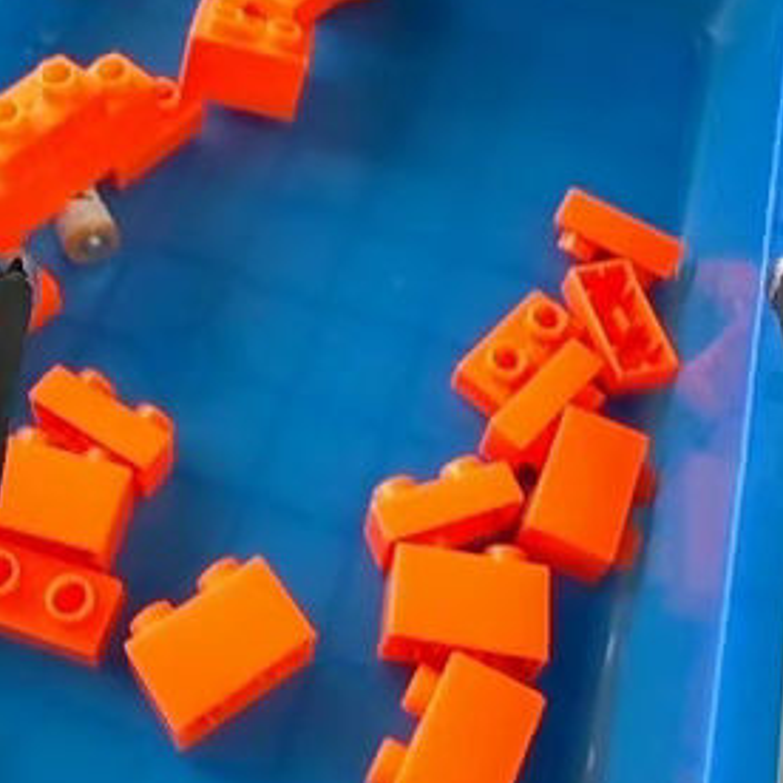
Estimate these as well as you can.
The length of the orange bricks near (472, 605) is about 3 centimeters.
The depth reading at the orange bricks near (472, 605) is 20 centimeters.
